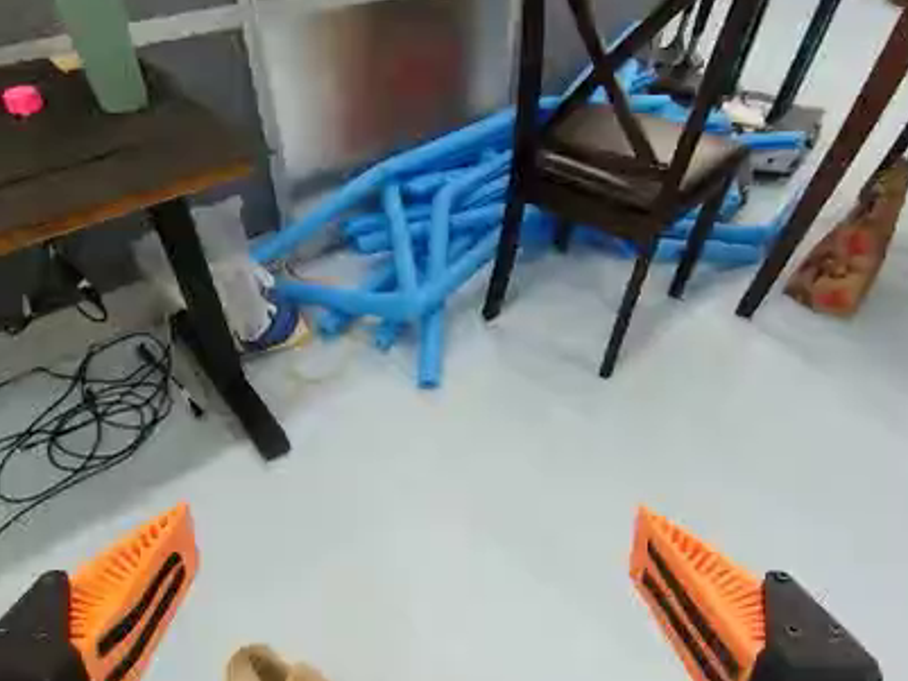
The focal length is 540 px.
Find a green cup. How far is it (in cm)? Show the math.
Position in the image: (98, 32)
Endpoints: (72, 42), (127, 21)
Apparent size = sqrt((127 - 72)^2 + (42 - 21)^2) = 59 px
True size: about 8.2 cm
Depth = focal length * true size / apparent size = 540 * 8.2 / 59 = 75.1 cm
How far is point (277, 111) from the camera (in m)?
1.358
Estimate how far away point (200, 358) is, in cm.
136.7
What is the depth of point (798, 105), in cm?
234.2
